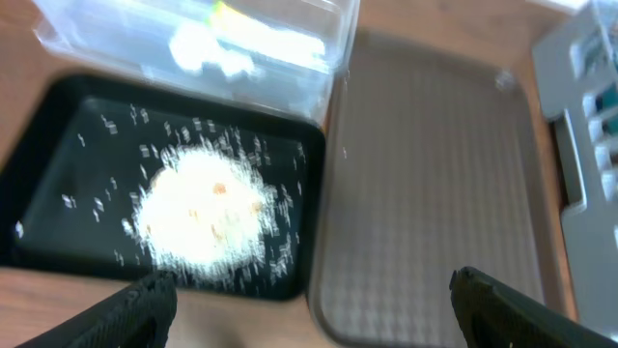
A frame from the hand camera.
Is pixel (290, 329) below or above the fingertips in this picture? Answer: Below.
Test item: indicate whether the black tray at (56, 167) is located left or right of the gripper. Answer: Left.
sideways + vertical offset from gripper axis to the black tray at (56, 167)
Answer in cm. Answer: Left by 24.5 cm, down by 5.3 cm.
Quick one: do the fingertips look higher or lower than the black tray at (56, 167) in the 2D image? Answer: Lower.
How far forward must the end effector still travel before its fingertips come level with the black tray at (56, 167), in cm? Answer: 19.9 cm.
